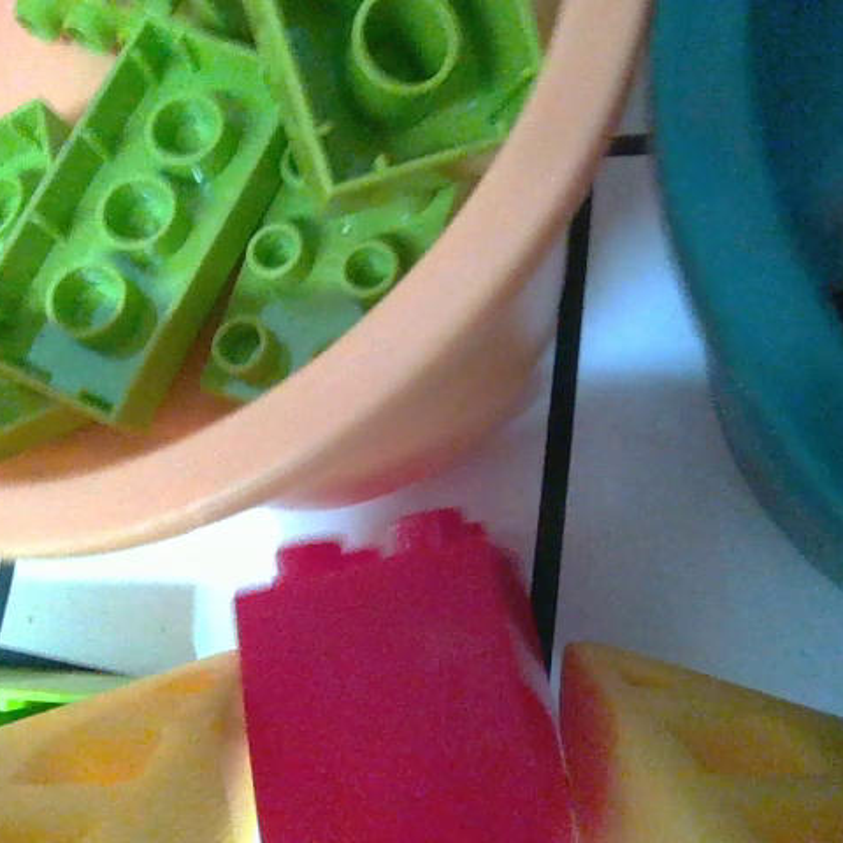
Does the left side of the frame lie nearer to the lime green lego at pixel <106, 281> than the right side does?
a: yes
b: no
a: yes
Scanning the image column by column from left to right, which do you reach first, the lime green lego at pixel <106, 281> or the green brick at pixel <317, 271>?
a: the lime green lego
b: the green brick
a: the lime green lego
